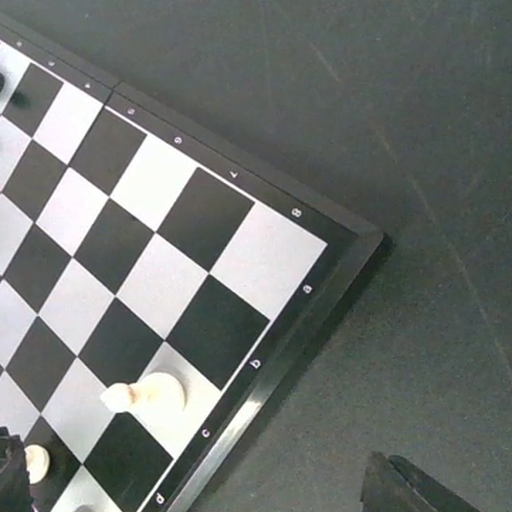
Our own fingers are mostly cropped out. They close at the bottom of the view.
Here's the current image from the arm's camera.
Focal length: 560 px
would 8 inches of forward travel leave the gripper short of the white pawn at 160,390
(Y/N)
N
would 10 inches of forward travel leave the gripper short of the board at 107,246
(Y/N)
N
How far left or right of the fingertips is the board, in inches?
Around 1.5 inches left.
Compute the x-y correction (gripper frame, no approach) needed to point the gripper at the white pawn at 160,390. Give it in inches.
Move the gripper 0.5 inches left and 2.1 inches down.
